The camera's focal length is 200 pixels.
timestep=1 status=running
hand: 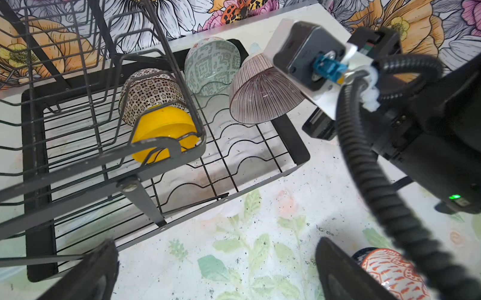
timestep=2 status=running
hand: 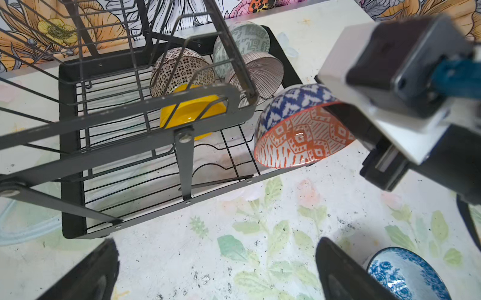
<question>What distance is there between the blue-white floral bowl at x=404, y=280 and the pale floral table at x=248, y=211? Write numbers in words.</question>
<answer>twenty-four centimetres</answer>
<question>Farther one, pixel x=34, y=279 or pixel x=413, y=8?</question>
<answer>pixel x=413, y=8</answer>
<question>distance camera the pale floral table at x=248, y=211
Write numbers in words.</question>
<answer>thirty-five centimetres</answer>
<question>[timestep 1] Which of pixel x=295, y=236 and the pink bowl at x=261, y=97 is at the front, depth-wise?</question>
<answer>the pink bowl at x=261, y=97</answer>
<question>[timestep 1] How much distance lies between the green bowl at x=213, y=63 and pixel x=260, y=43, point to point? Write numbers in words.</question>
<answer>eighteen centimetres</answer>
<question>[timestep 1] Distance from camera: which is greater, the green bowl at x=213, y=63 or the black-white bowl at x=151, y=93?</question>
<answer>the green bowl</answer>
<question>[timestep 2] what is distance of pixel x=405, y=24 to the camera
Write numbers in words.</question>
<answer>nine centimetres</answer>
